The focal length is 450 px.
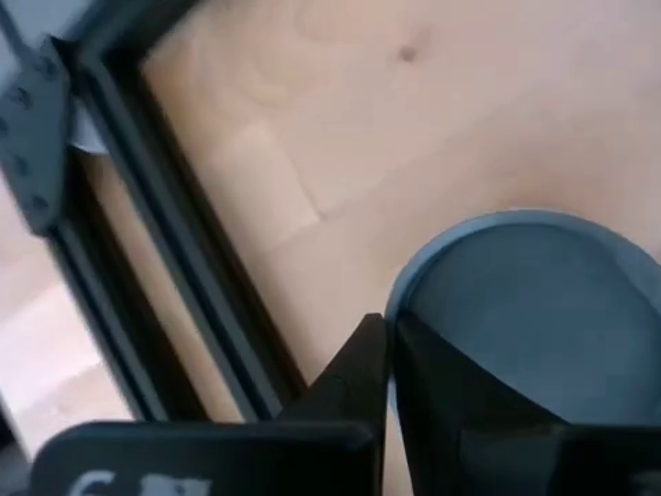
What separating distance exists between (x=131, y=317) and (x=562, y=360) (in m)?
0.17

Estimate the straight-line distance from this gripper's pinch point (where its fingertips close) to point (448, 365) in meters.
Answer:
0.03

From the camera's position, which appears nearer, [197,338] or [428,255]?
[428,255]

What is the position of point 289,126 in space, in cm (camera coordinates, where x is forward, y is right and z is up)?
(16.6, -1.5, 4.5)

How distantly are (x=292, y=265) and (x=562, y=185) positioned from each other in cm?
9.8

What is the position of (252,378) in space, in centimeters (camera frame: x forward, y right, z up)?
(16.8, -2.9, -4.9)

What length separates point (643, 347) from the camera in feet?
0.35

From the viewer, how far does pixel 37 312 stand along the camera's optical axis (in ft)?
0.77

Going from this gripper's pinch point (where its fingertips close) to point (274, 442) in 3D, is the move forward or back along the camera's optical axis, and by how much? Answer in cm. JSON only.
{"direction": "back", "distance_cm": 7.4}

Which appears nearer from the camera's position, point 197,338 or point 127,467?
point 127,467

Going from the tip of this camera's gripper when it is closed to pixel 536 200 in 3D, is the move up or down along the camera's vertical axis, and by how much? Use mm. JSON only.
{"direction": "up", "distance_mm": 35}

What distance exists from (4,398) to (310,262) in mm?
212

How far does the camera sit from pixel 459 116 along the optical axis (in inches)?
5.62

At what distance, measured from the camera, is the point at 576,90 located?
12.9 cm

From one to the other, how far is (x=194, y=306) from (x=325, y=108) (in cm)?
8.9

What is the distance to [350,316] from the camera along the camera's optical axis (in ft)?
0.55

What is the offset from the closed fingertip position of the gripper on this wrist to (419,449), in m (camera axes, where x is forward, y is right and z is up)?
(-0.031, 0.002, -0.015)

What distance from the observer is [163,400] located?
7.30 inches

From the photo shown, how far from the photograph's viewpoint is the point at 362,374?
0.07 meters

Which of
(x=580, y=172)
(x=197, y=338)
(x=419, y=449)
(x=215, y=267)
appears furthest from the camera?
(x=197, y=338)

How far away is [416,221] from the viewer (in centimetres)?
15.2

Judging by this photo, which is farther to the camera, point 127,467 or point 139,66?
point 139,66

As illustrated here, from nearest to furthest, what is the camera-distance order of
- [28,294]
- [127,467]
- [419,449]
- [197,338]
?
[127,467]
[419,449]
[197,338]
[28,294]

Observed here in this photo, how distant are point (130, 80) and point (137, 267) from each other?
7.9 centimetres

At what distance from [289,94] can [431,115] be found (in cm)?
5.3

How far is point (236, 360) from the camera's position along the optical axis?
0.17m

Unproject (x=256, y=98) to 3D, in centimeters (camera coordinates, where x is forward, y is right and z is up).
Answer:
(17.0, -2.8, 5.7)
